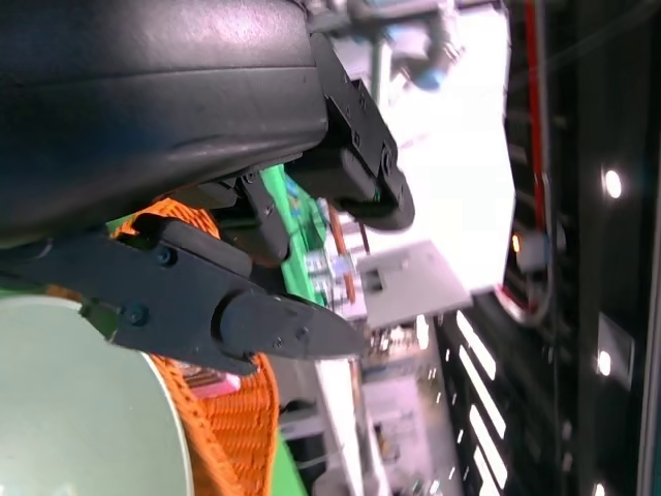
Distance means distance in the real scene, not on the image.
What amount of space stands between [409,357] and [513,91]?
312.7 cm

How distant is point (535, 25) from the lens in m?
3.263

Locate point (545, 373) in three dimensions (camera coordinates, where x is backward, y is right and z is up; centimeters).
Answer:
(-464.0, 242.1, -145.0)

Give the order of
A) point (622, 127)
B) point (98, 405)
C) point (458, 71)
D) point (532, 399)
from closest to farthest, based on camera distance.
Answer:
1. point (98, 405)
2. point (458, 71)
3. point (622, 127)
4. point (532, 399)

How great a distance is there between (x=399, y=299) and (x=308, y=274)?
1.635 feet

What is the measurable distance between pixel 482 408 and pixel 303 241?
16.337 feet

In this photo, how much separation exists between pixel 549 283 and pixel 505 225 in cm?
241.5

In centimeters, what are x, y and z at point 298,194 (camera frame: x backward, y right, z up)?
(-106.3, -10.3, 14.3)

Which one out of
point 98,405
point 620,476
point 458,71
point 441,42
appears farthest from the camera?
point 620,476

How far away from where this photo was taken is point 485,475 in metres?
5.217

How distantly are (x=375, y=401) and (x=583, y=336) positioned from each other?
7.949ft

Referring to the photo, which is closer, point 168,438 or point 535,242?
point 168,438

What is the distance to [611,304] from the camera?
3.467 meters

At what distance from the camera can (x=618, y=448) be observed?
13.061 feet

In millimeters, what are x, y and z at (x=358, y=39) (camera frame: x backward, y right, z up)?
(-1349, 71, 706)

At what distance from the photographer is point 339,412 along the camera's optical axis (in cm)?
129.5

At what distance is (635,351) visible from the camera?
348.7 centimetres

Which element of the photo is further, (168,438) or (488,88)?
(488,88)

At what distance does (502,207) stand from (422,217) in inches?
16.44

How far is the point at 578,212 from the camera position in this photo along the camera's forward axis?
354.5 cm

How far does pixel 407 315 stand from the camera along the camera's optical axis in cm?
133.9

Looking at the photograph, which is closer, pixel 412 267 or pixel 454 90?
pixel 412 267

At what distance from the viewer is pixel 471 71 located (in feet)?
5.989
